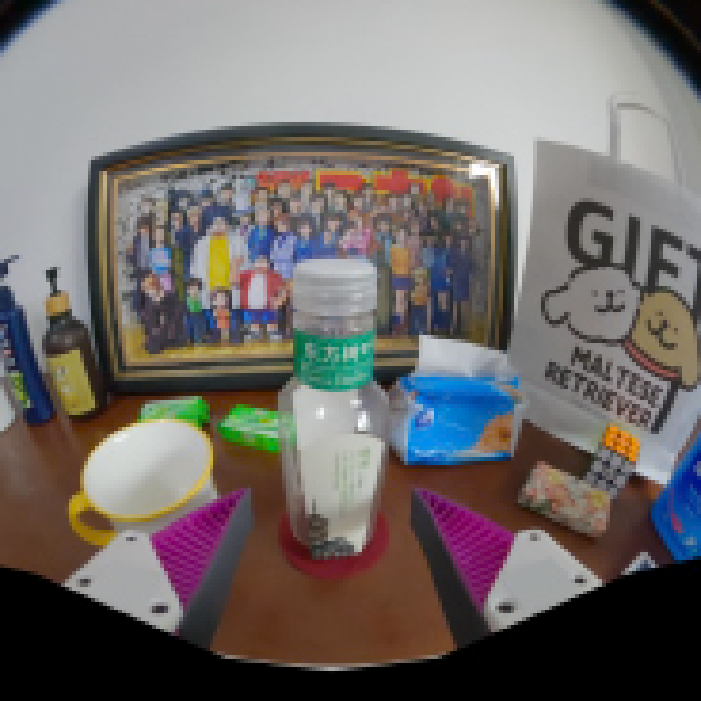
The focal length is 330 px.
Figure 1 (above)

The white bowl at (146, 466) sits twenty centimetres from the camera.
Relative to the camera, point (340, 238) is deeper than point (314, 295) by twenty-five centimetres.
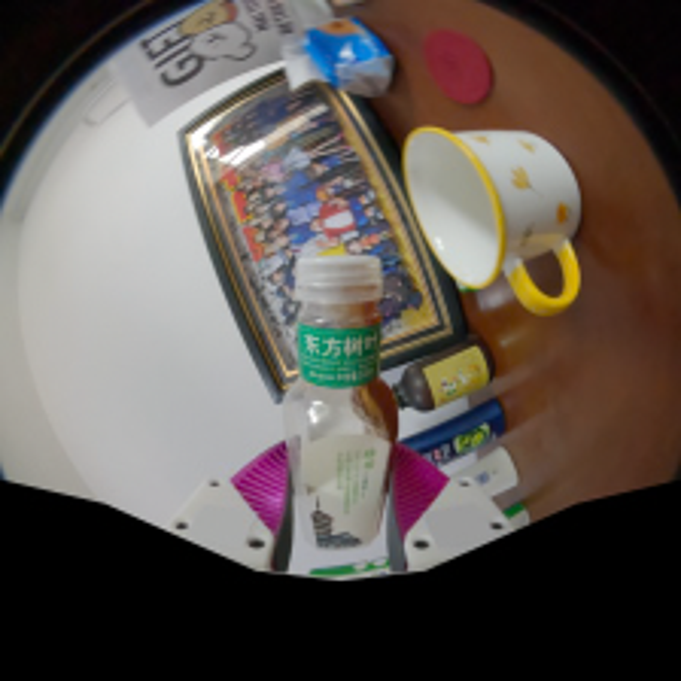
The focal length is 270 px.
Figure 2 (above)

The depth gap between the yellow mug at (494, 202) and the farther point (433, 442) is twenty-five centimetres.
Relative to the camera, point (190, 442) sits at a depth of fifty-four centimetres.
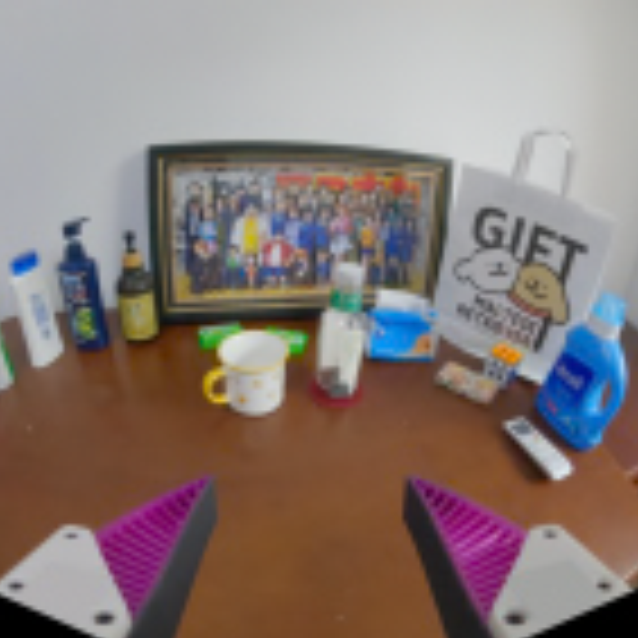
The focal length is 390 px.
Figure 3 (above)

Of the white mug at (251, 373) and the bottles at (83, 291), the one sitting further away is the bottles.
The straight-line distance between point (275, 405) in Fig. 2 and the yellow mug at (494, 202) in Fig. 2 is fifty-one centimetres.
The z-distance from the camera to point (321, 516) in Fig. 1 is eighteen centimetres.
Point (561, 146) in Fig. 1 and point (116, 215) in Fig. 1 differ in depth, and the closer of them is point (561, 146) in Fig. 1.
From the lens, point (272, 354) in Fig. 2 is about forty-four centimetres away.
